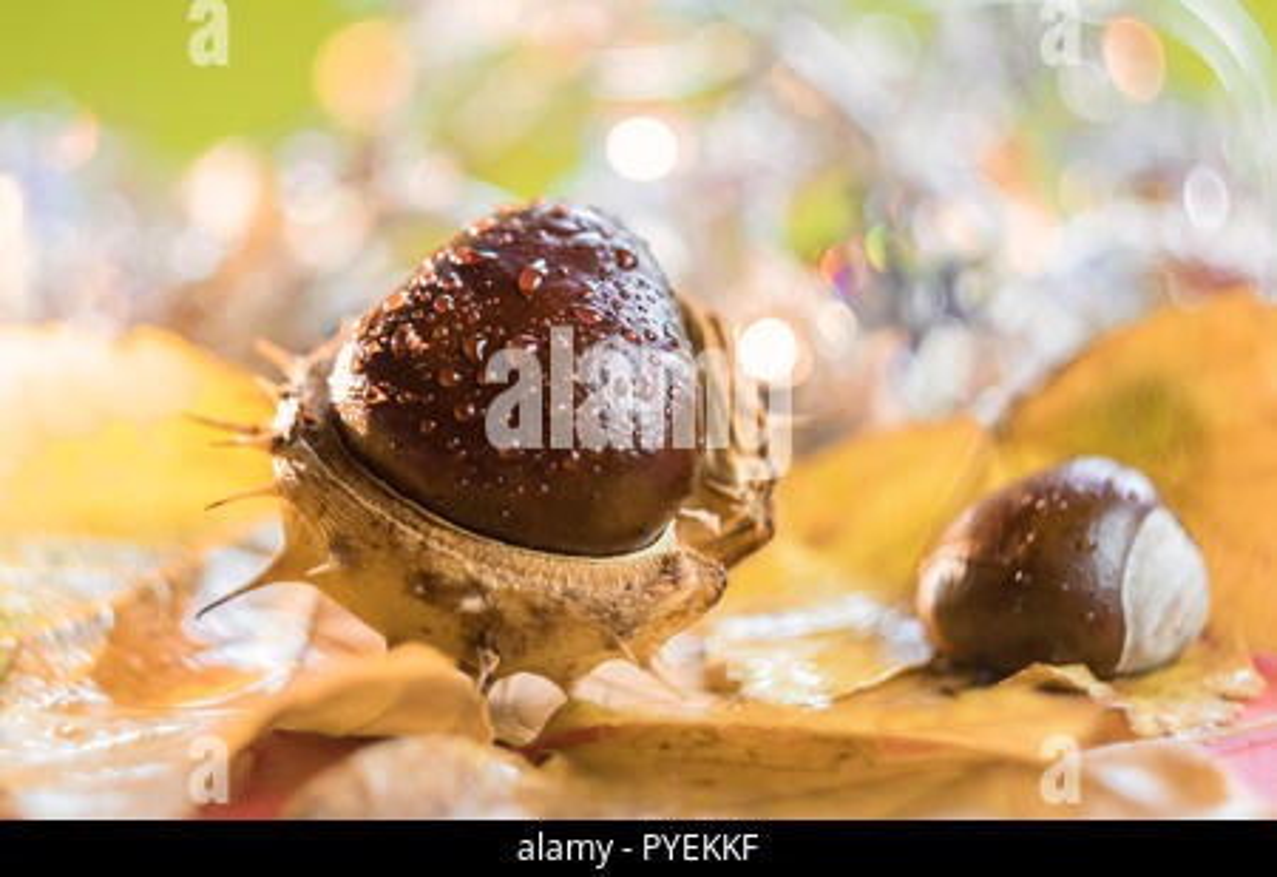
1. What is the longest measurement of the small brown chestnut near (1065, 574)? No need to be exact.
1 inch
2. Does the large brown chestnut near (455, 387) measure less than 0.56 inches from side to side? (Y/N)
N
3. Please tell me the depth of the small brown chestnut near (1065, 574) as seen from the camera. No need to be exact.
7 inches
